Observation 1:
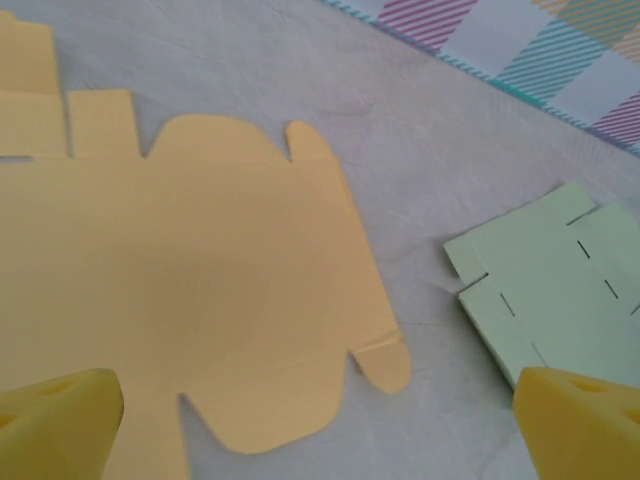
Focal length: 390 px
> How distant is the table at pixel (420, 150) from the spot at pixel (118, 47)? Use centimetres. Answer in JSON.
{"value_cm": 25.6}
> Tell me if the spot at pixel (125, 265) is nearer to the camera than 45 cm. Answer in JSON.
{"value": true}
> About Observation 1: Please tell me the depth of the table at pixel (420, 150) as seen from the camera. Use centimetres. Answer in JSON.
{"value_cm": 35.8}
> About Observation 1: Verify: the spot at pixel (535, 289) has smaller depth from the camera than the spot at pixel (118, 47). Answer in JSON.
{"value": false}
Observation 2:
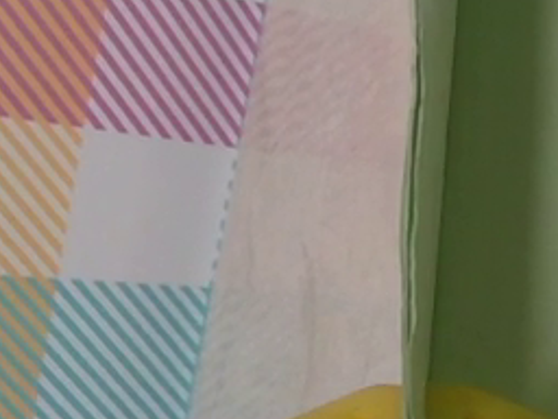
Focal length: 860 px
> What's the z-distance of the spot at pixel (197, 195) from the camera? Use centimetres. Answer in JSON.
{"value_cm": 52.1}
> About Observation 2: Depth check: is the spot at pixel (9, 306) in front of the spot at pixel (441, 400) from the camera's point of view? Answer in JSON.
{"value": false}
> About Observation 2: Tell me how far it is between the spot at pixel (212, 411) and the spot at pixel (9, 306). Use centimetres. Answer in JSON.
{"value_cm": 13.0}
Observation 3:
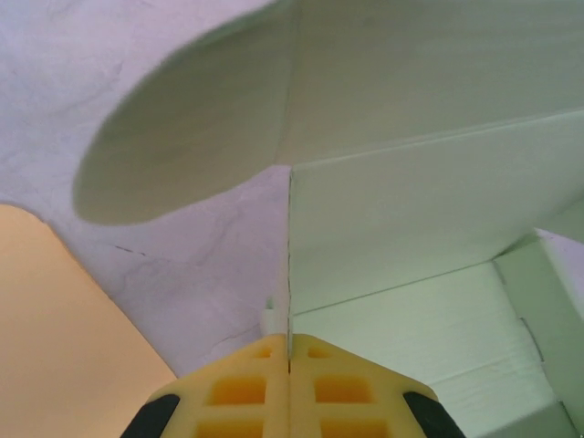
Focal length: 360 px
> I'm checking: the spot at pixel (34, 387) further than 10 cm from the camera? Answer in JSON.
{"value": true}
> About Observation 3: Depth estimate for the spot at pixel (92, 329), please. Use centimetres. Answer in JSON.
{"value_cm": 18.0}
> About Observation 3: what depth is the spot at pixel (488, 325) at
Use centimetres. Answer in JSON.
{"value_cm": 20.5}
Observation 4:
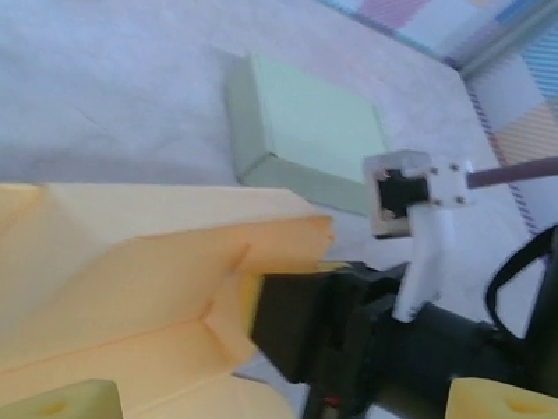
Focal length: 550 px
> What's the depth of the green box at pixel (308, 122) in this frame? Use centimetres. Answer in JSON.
{"value_cm": 44.6}
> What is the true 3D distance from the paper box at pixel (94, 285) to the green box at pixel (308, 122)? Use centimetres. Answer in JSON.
{"value_cm": 25.8}
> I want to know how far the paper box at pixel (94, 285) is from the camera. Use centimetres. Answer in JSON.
{"value_cm": 23.3}
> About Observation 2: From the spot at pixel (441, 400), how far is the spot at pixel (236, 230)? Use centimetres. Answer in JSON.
{"value_cm": 38.6}
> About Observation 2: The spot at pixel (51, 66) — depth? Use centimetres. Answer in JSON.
{"value_cm": 47.9}
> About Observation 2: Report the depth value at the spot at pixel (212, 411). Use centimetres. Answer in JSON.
{"value_cm": 47.3}
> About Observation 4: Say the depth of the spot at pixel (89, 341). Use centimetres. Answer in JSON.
{"value_cm": 26.8}
